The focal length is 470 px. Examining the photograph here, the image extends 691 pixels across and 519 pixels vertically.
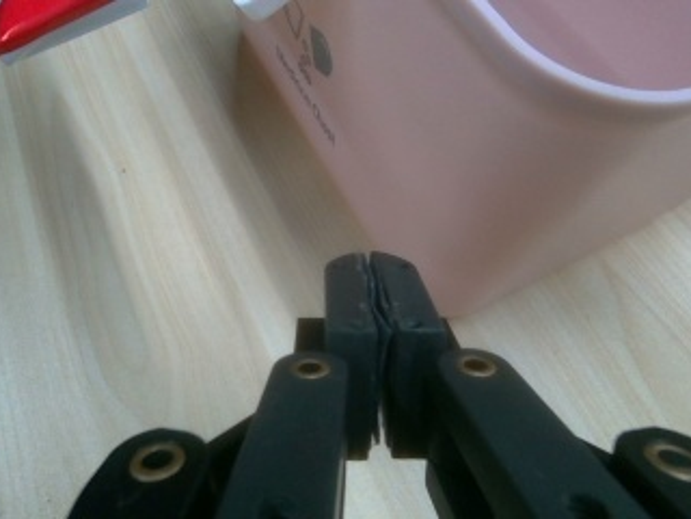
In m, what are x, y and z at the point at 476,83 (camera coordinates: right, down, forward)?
(0.027, -0.036, 0.097)

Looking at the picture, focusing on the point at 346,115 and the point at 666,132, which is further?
the point at 346,115

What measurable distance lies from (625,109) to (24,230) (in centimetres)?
22.1

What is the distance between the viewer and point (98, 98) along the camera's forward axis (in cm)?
23.2

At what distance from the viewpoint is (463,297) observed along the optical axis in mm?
177

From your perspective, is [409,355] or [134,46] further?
[134,46]

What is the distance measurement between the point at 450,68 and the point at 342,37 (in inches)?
2.18

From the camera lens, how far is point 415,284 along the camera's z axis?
0.306ft

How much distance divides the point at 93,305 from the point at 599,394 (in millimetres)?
205

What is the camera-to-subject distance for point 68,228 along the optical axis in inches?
7.86

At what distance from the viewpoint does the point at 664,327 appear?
204 millimetres

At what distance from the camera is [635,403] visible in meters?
0.189

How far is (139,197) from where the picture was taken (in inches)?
8.24

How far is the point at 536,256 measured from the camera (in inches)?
6.16

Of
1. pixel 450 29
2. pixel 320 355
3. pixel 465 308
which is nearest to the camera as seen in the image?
pixel 320 355

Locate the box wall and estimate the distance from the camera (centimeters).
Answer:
[469,163], 11.5 centimeters

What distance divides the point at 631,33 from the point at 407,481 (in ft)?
0.725

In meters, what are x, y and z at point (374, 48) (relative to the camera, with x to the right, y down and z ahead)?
(0.008, -0.058, 0.129)
